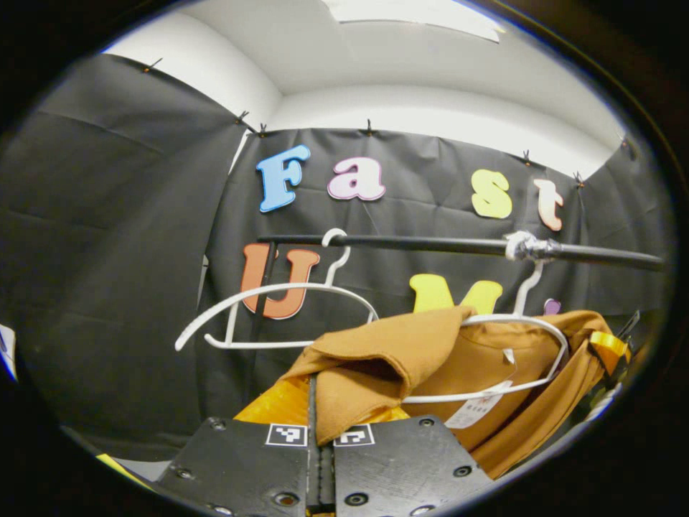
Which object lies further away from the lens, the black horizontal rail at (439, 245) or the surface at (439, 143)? The surface at (439, 143).
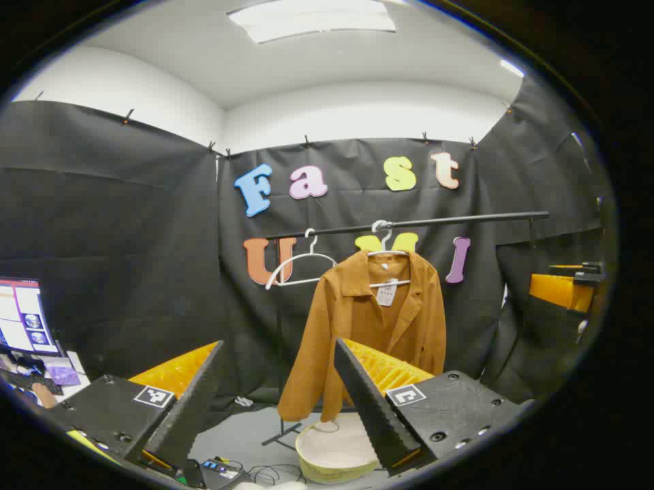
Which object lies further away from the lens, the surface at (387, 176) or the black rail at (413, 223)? The surface at (387, 176).
